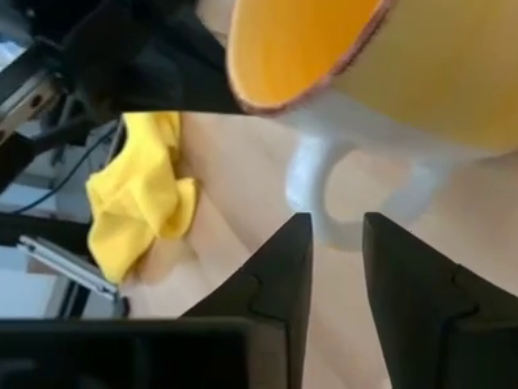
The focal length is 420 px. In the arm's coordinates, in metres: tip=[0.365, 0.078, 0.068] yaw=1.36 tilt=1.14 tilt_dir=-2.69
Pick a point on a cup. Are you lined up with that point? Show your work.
Cup: at (400, 42)
Where the gripper would land if it went straight down: (514, 265)
Error right in the image ≈ 0.034 m, after correcting for the viewing angle (in raw pixels, the point is left of the landing spot)
Error up in the image ≈ 0.031 m
Image right, in the arm's axes = (cos(yaw), sin(yaw)) = (cos(1.36), sin(1.36)) = (0.209, 0.978)
Image up, in the arm's axes = (-sin(yaw), cos(yaw)) = (-0.978, 0.209)
Move = error right × image right + error up × image up = 0.034 × (0.209, 0.978) + 0.031 × (-0.978, 0.209) = (-0.023, 0.040) m
Target = tip + move = (0.365, 0.078) + (-0.023, 0.040) = (0.342, 0.118) m
Length of the move = √((-0.023)² + 0.040²) = 0.046 m
Lined up (within 0.02 m)? 0.046 ≥ 0.02, so no
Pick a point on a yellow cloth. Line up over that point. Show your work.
Yellow cloth: at (141, 199)
Where the gripper would land if it went straight down: (514, 265)
Error right in the image ≈ -0.312 m
Error up in the image ≈ 0.101 m
Image right, in the arm's axes = (cos(yaw), sin(yaw)) = (cos(1.36), sin(1.36)) = (0.209, 0.978)
Image up, in the arm's axes = (-sin(yaw), cos(yaw)) = (-0.978, 0.209)
Move = error right × image right + error up × image up = -0.312 × (0.209, 0.978) + 0.101 × (-0.978, 0.209) = (-0.164, -0.284) m
Target = tip + move = (0.365, 0.078) + (-0.164, -0.284) = (0.201, -0.206) m
Length of the move = √((-0.164)² + (-0.284)²) = 0.328 m
Lined up already (within 0.02 m)? 0.328 ≥ 0.02, so no
